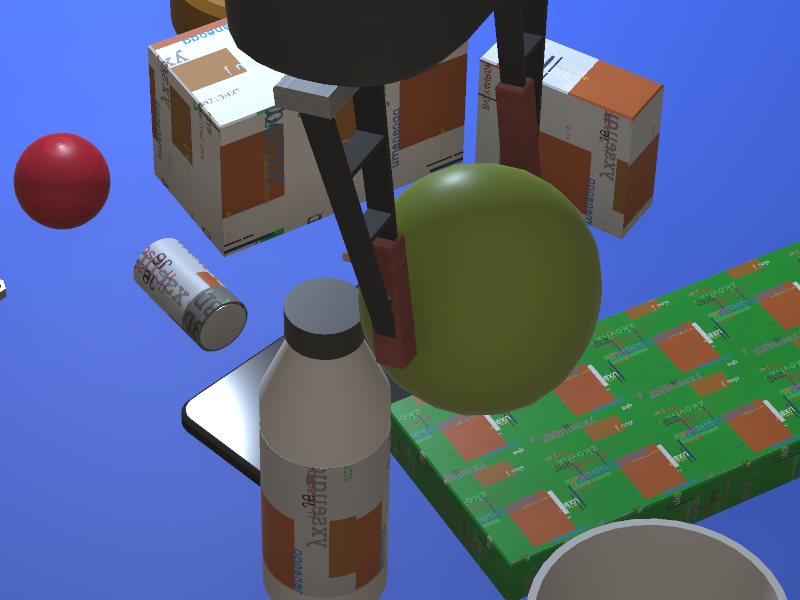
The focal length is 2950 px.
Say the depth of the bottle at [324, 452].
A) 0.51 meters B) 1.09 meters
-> B
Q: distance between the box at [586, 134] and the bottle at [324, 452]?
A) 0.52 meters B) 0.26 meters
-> B
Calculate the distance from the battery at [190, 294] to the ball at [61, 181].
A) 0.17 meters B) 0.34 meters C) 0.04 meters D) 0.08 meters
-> D
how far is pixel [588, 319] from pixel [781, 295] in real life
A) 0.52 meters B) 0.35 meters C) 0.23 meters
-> A
